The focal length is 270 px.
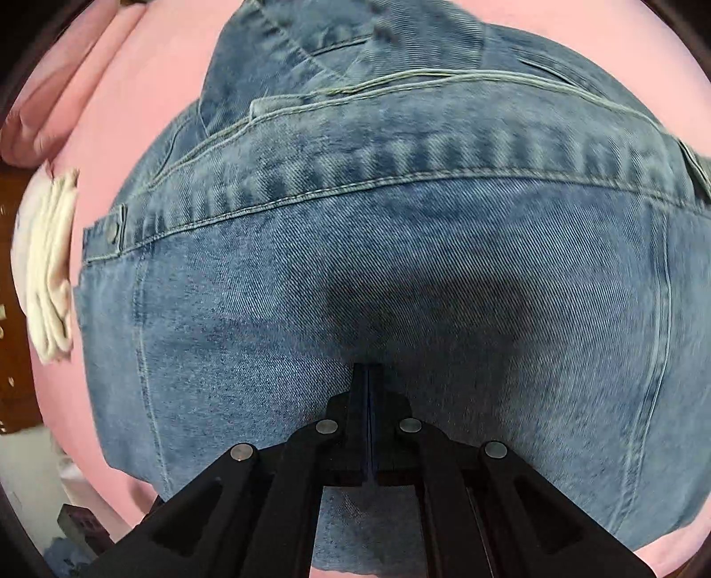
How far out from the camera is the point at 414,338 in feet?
0.34

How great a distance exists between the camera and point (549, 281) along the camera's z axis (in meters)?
0.08

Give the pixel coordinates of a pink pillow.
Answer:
[67, 89]

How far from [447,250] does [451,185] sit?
1.01 inches

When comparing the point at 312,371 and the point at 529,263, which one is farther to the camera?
the point at 312,371

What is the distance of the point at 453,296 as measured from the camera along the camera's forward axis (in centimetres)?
9.6

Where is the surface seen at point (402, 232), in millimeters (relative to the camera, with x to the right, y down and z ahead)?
(18, -25, 100)

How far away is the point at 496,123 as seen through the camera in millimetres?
84

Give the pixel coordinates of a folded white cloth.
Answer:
(48, 266)

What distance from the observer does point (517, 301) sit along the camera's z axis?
0.09 m

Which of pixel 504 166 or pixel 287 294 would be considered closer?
pixel 504 166

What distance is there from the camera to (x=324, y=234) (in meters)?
0.11

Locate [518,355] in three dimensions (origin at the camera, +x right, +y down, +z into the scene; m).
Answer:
(0.062, 0.022, 0.089)

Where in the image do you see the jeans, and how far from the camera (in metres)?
(400, 276), 0.102 metres

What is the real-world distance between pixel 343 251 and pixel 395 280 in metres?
0.02

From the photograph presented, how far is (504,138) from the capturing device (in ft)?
0.28

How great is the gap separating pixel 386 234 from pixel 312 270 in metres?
0.03

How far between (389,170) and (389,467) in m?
0.10

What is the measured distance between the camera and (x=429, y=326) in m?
0.10
